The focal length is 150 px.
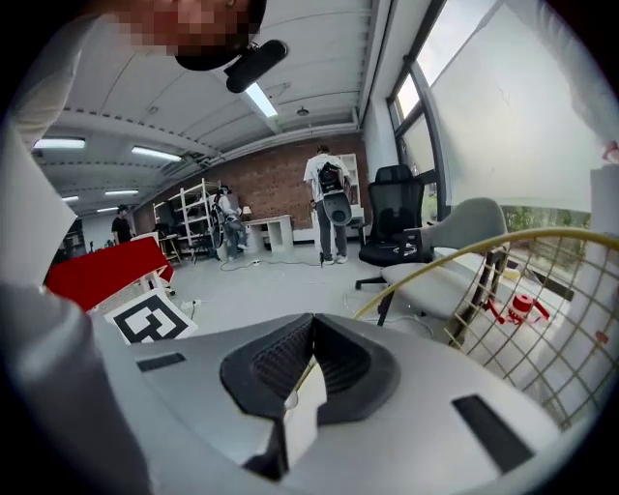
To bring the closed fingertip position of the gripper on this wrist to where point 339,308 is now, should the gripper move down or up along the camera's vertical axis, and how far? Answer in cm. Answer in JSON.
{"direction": "down", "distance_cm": 42.8}

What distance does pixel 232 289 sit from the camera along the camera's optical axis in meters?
1.521

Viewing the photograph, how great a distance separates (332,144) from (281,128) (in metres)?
1.158

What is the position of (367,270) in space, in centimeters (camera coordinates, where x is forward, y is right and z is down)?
(161.6, 62.5, 28.9)

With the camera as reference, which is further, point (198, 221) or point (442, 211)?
point (198, 221)

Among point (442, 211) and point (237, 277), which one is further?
point (237, 277)

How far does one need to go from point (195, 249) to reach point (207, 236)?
27.00 inches

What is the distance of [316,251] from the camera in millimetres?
2599

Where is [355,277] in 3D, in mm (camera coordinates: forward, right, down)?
(1485, 448, 345)

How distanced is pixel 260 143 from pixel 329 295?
3.179 m

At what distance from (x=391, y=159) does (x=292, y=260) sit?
2.126m

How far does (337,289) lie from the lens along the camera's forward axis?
131.7cm

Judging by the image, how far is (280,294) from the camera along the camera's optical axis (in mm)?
1351

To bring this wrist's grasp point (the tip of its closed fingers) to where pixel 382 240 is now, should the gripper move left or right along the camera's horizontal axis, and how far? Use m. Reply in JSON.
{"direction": "right", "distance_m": 0.615}

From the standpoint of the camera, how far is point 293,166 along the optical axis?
2.965 metres

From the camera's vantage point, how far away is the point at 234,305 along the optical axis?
3.989 feet

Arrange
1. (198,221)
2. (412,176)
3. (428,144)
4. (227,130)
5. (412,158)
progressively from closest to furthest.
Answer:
(412,176) → (428,144) → (412,158) → (227,130) → (198,221)

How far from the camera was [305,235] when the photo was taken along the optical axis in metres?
3.281

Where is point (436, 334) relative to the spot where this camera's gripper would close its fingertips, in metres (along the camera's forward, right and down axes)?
(0.511, 0.728, 0.471)

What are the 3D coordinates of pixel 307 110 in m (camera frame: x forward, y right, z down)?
(1.779, -0.089, -2.073)

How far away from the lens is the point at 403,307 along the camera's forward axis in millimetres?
931

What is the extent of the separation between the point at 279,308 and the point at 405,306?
39.04 inches

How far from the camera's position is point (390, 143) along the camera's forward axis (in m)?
1.709

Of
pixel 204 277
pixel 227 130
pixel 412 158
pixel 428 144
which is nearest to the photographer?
pixel 428 144

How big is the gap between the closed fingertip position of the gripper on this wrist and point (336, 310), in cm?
103.6

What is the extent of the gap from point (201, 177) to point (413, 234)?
496.4cm
